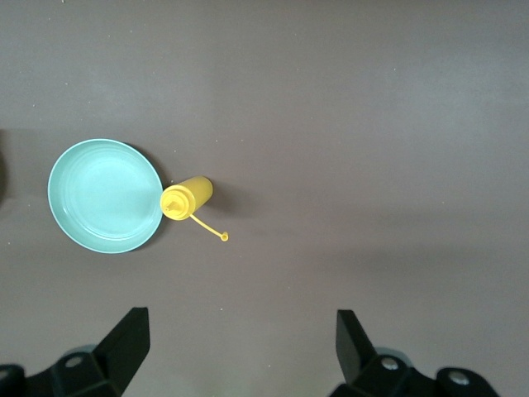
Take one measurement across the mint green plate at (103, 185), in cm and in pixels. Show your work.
Real size: about 19.7 cm
Edge pixels: (105, 139), (105, 252)
Size in the image = 252 - 139 = 113 px
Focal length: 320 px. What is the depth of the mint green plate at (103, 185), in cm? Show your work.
Distance = focal length * real size / size in the image = 320 * 19.7 / 113 = 55.8 cm
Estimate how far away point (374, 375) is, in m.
0.10
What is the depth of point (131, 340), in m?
0.13
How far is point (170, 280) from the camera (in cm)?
59.4
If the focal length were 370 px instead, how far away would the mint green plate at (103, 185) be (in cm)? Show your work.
Distance = focal length * real size / size in the image = 370 * 19.7 / 113 = 64.5 cm
